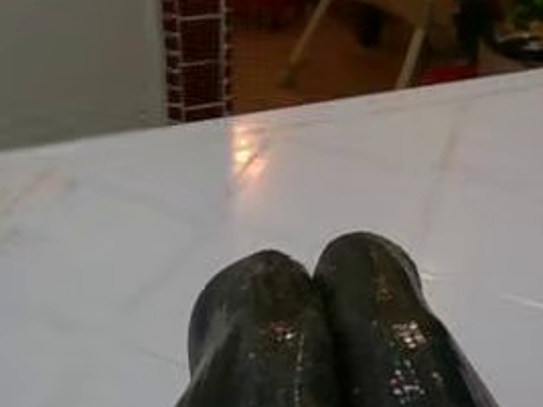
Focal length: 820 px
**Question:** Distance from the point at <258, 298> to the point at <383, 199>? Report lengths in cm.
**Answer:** 39.9

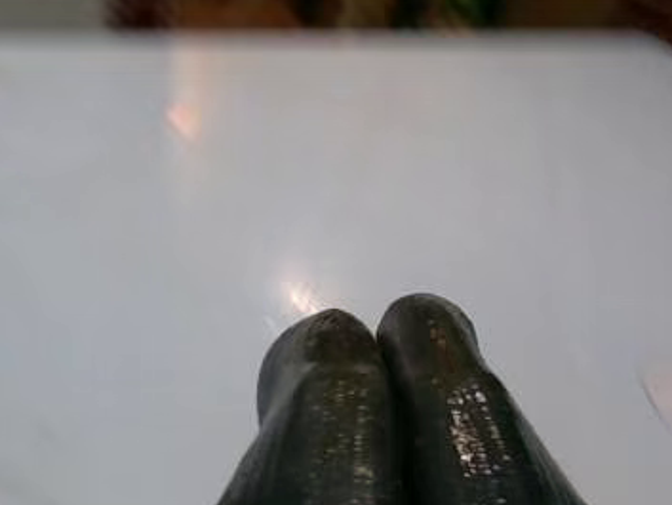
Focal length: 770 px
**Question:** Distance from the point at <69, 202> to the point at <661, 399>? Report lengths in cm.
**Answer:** 27.3

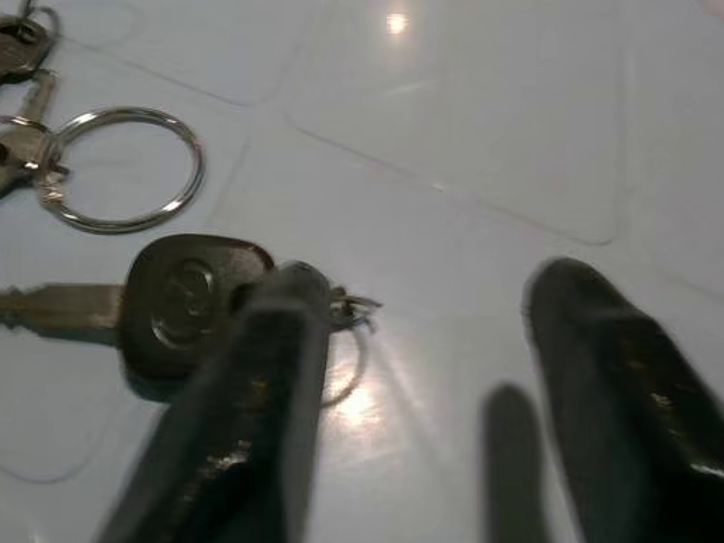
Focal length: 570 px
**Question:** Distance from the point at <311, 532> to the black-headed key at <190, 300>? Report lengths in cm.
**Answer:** 5.3

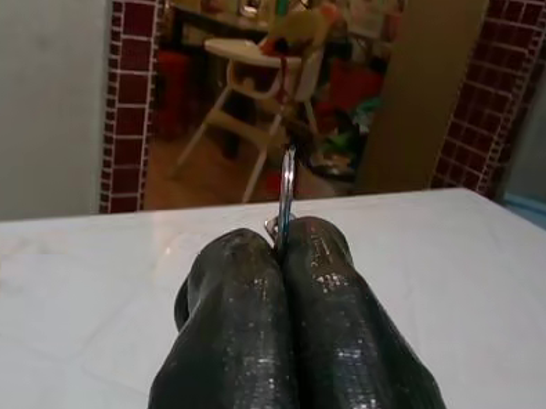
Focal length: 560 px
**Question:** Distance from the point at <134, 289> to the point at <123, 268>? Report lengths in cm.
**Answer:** 3.3

